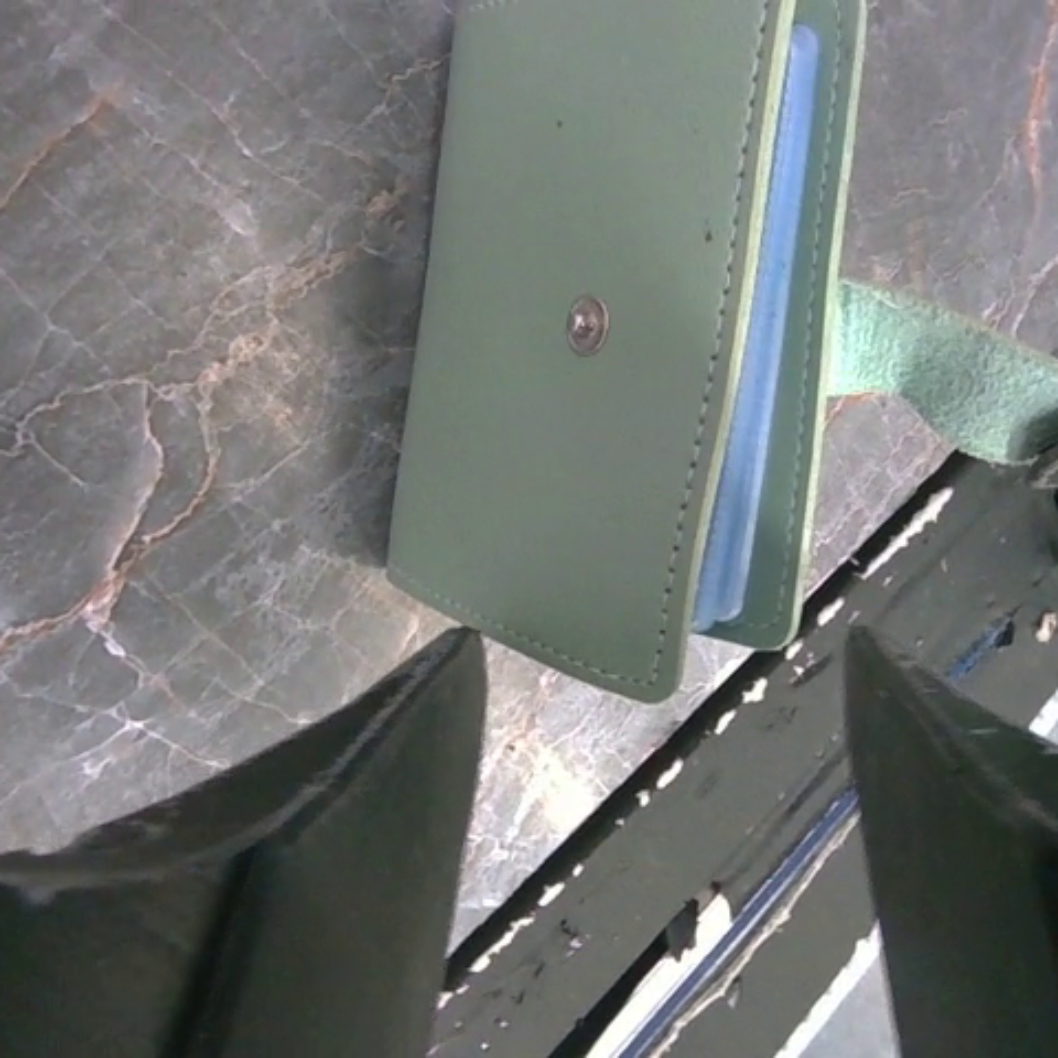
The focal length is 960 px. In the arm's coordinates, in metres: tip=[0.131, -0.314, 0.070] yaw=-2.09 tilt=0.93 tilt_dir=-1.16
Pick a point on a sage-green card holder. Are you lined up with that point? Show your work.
Sage-green card holder: at (616, 93)
Going straight down, the gripper lands at: (474, 578)
Gap right in the picture: about -0.001 m
Gap up in the picture: about 0.083 m
Picture right, in the arm's axes = (cos(yaw), sin(yaw)) = (cos(-2.09), sin(-2.09)) = (-0.496, -0.868)
Picture up, in the arm's axes = (-sin(yaw), cos(yaw)) = (0.868, -0.496)
Move = gap right * picture right + gap up * picture up = -0.001 * (-0.496, -0.868) + 0.083 * (0.868, -0.496) = (0.073, -0.040) m
Goal = tip + move = (0.131, -0.314) + (0.073, -0.040) = (0.204, -0.354) m
Length of the move = sqrt(0.073^2 + (-0.040)^2) = 0.083 m
Lined up (within 0.02 m)? 0.083 >= 0.02, so no
